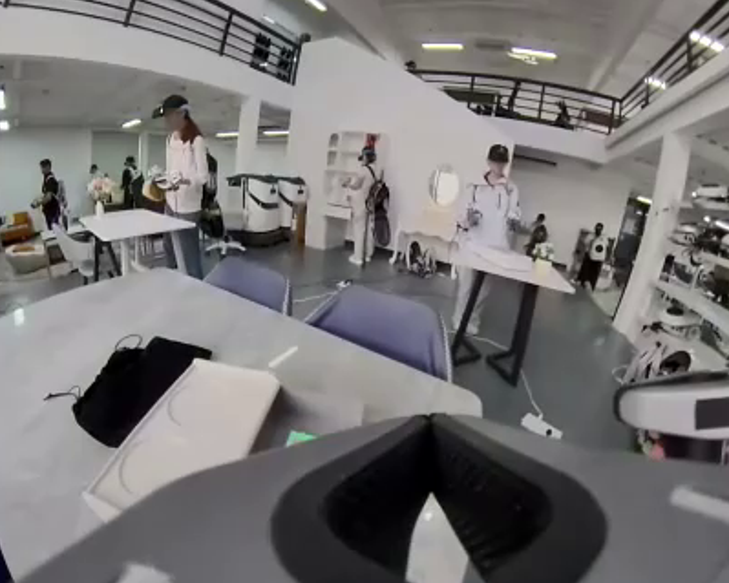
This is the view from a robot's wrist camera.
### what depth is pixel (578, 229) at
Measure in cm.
~396.0 cm

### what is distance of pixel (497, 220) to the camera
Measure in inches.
~72.9 in

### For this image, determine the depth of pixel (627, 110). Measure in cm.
~277.3 cm

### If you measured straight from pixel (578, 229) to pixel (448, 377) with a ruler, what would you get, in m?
~5.135 m

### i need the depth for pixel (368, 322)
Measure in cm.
~68.9 cm

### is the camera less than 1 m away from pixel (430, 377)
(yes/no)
Yes

